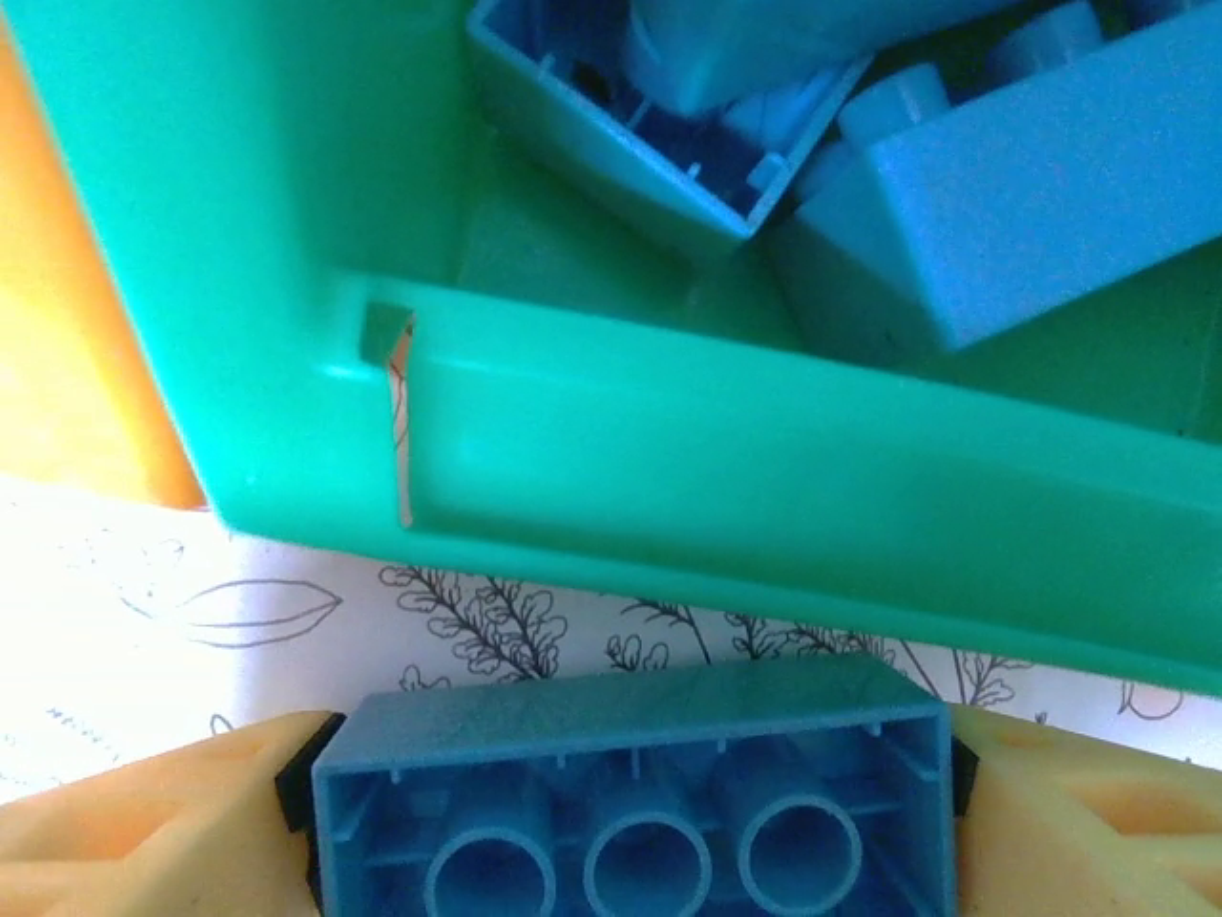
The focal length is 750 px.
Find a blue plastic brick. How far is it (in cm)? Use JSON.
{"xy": [631, 734], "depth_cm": 7.4}
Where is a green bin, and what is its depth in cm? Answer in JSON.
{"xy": [802, 480], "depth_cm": 5.6}
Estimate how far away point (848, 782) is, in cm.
8.3
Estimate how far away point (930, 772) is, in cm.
7.5
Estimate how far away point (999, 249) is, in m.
0.06
